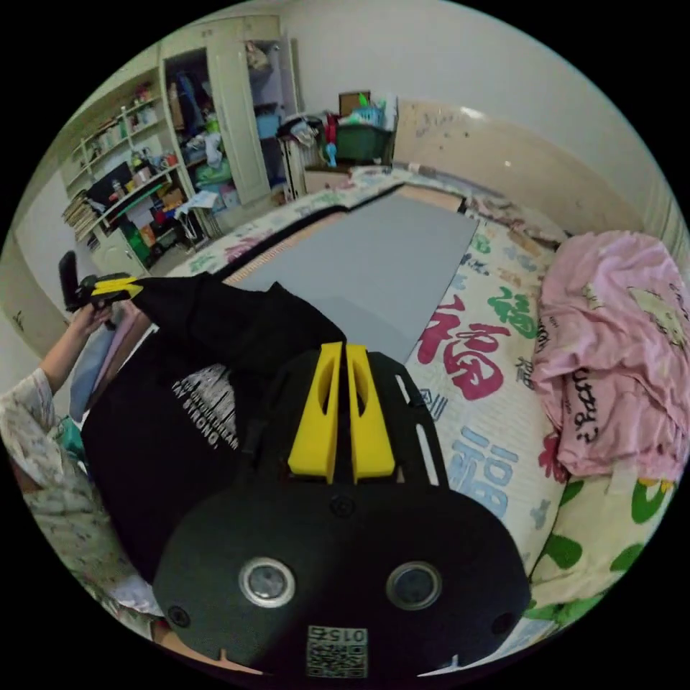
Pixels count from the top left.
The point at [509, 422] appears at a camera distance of 256 mm.
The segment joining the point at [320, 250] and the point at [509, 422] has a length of 565 mm.
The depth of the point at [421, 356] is 322 mm.
